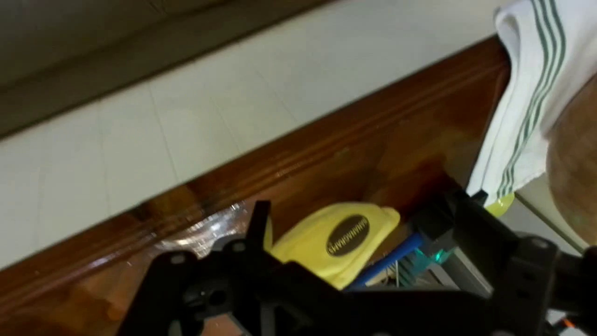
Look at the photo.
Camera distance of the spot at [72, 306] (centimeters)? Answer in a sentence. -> Seen from the camera, the spot at [72, 306] lies at a depth of 30.5 centimeters.
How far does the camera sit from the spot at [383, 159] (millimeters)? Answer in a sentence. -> From where the picture was taken, the spot at [383, 159] is about 358 millimeters away.
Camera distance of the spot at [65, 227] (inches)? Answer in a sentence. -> The camera is separated from the spot at [65, 227] by 15.8 inches.
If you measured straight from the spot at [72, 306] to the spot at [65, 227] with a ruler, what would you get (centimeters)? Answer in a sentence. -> Measured in 3D, the distance from the spot at [72, 306] to the spot at [65, 227] is 13.2 centimeters.
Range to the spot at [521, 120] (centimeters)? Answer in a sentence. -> From the lens, the spot at [521, 120] is about 45.0 centimeters away.
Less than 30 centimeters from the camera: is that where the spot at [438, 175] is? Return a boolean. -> false
